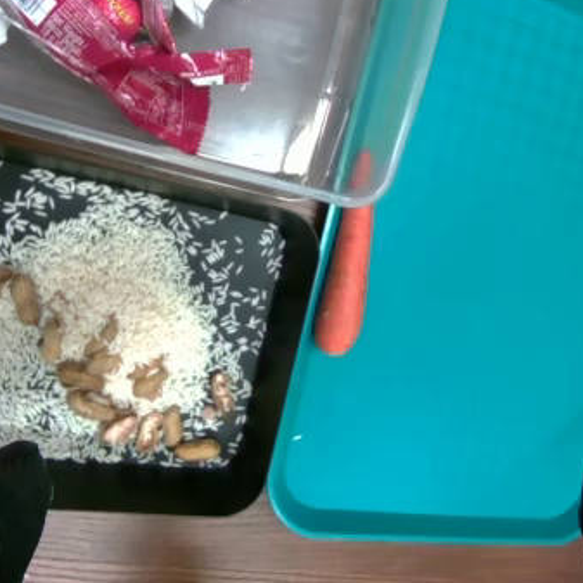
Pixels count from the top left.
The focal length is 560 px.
The hand is nearer to either the red wrapper or the teal tray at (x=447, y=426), and that one is the red wrapper.
The forward distance from the fingertips along the gripper's pointing direction to the orange carrot is 23.2 cm.
With the gripper as reference, the orange carrot sits to the right.
